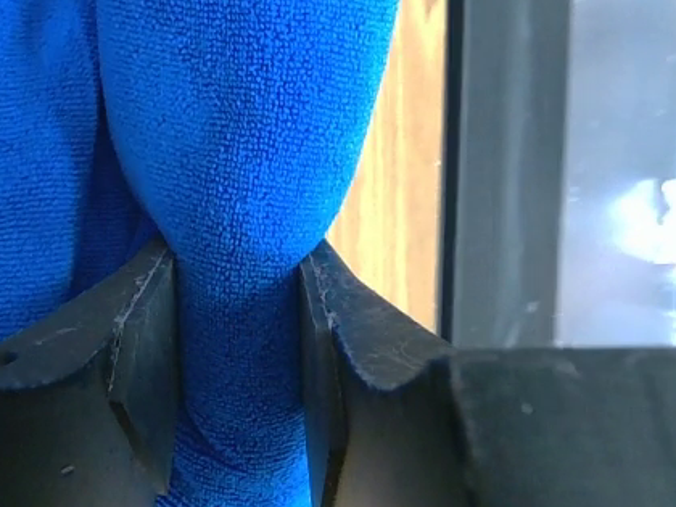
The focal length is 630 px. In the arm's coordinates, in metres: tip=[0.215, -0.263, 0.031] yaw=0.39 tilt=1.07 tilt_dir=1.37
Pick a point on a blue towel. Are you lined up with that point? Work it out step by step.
Blue towel: pixel (29, 49)
Where the gripper would land if it went straight down: (178, 227)
Gap right in the picture ≈ -0.041 m
Gap up in the picture ≈ 0.043 m
Picture right, in the arm's axes = (cos(yaw), sin(yaw)) = (cos(0.39), sin(0.39)) = (0.925, 0.380)
Picture up, in the arm's axes = (-sin(yaw), cos(yaw)) = (-0.380, 0.925)
Move = gap right × picture right + gap up × picture up = -0.041 × (0.925, 0.380) + 0.043 × (-0.380, 0.925) = (-0.054, 0.024) m
Target = tip + move = (0.215, -0.263) + (-0.054, 0.024) = (0.161, -0.239) m
Length of the move = √((-0.054)² + 0.024²) = 0.059 m
Lined up (within 0.02 m)? 0.059 ≥ 0.02, so no
